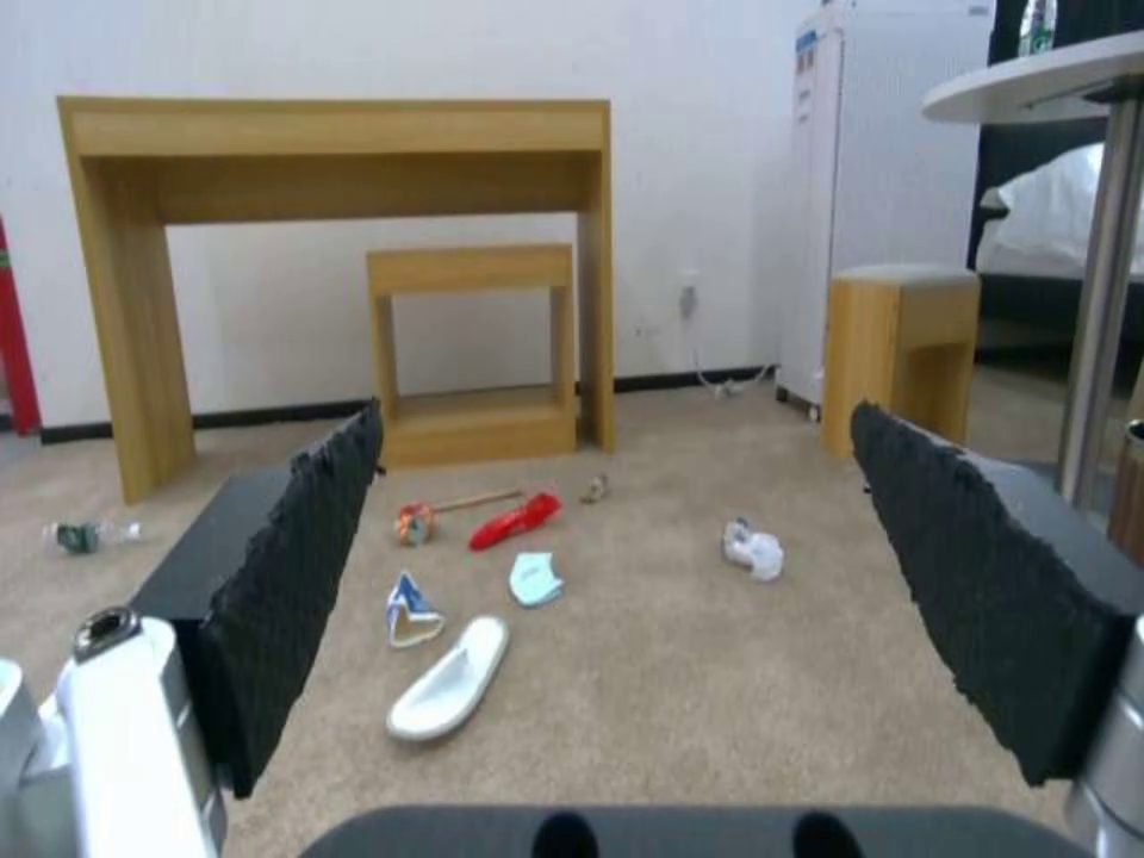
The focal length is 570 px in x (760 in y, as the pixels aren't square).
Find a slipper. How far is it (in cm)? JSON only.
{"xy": [442, 698], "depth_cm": 81.0}
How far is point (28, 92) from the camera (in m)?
1.848
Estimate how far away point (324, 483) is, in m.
0.080
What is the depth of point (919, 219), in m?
1.882
